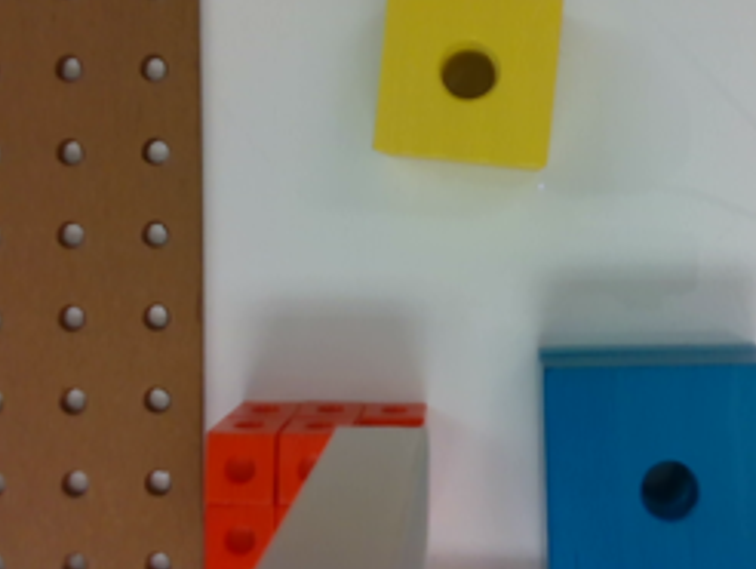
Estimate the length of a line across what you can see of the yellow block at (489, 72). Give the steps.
Actual size ~ 4.6 cm
Edges: (381, 61), (555, 80)
Apparent size = sqrt((555 - 381)**2 + (80 - 61)**2) = 175 px
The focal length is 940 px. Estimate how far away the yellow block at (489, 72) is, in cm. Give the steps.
Depth = focal length * actual size / apparent size = 940 * 4.6 / 175 = 24.7 cm
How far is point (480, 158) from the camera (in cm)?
24.6
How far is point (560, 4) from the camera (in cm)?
24.7
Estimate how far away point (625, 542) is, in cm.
24.4
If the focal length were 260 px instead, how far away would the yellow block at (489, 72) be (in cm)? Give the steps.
Depth = focal length * actual size / apparent size = 260 * 4.6 / 175 = 6.8 cm
